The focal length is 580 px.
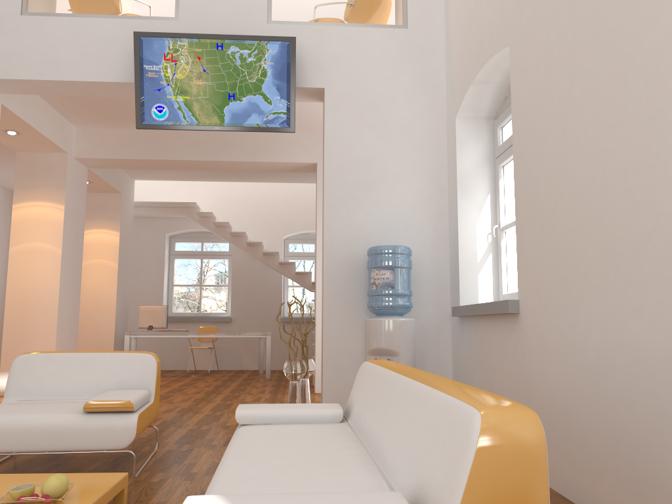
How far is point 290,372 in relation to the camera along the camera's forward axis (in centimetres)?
494

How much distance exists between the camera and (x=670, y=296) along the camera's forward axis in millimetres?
2073

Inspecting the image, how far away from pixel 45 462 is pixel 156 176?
7117mm

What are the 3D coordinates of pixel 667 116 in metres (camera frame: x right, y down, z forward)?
(1.20, -0.49, 2.11)

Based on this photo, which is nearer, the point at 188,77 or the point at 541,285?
the point at 541,285

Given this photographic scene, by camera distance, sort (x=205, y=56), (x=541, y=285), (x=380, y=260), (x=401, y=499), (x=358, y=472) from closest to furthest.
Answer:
1. (x=401, y=499)
2. (x=358, y=472)
3. (x=541, y=285)
4. (x=380, y=260)
5. (x=205, y=56)

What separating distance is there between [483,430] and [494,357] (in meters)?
2.81

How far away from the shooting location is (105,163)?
7.78m

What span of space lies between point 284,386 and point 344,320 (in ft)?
11.1

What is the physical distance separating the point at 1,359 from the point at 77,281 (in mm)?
1290

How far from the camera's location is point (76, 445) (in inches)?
123

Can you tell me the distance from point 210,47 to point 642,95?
3.78 metres

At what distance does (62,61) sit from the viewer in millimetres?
5189

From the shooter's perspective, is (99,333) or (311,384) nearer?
(311,384)

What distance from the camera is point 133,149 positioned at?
7.61 metres

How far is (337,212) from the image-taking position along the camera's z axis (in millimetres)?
5164

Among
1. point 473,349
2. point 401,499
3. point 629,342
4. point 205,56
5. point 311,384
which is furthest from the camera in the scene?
point 311,384

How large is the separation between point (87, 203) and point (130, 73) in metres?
4.89

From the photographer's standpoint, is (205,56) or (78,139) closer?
(205,56)

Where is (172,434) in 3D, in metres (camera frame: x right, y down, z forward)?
(-1.26, 1.41, 4.48)

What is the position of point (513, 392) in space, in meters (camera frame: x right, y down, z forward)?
(1.09, 0.87, 3.59)

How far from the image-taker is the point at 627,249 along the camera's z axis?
235 cm

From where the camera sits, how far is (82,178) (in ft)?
25.7
